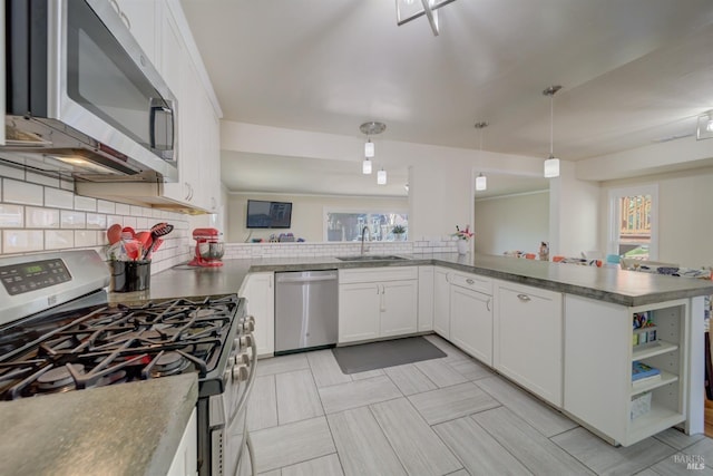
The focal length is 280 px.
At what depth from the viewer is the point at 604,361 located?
1.44 metres

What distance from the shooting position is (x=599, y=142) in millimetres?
3424

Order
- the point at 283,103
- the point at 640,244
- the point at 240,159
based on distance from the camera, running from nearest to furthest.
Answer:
the point at 283,103 → the point at 240,159 → the point at 640,244

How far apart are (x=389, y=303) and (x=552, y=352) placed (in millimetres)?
1392

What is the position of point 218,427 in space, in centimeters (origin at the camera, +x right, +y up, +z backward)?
(-32, -44, -64)

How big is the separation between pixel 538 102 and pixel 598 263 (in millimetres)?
1964

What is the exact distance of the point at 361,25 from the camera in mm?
1484

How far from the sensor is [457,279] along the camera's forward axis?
256 cm

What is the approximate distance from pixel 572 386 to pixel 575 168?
401 cm

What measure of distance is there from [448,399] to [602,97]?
8.84 ft

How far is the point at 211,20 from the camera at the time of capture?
1475mm

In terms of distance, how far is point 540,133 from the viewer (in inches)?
122

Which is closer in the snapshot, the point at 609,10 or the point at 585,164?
the point at 609,10

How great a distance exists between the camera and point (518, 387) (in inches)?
78.4

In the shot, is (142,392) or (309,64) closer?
(142,392)

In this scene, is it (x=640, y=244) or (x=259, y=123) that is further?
(x=640, y=244)

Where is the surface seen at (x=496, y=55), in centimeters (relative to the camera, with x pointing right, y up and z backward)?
(88, 115, -174)

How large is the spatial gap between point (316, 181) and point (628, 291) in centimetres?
440

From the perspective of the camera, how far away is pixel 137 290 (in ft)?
4.43

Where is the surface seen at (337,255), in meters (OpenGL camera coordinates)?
(-0.23, -0.21, -3.19)

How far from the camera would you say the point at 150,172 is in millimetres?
1052

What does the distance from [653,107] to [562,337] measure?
242 cm

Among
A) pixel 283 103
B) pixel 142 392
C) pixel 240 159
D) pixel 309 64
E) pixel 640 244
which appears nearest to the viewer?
pixel 142 392
